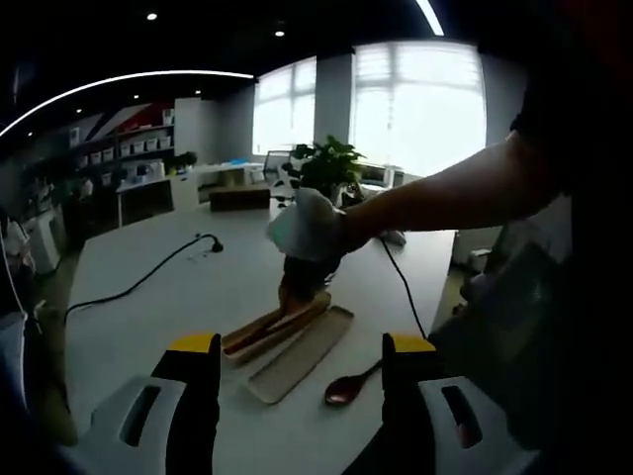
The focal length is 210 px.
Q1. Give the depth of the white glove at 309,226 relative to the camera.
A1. Around 21.6 cm.

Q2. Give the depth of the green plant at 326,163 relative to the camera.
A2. Around 99.3 cm.

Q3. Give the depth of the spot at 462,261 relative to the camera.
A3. Around 192.7 cm.

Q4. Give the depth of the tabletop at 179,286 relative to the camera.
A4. Around 42.6 cm.

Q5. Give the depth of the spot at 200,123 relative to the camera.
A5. Around 455.3 cm.

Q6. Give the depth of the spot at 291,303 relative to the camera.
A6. Around 30.0 cm.

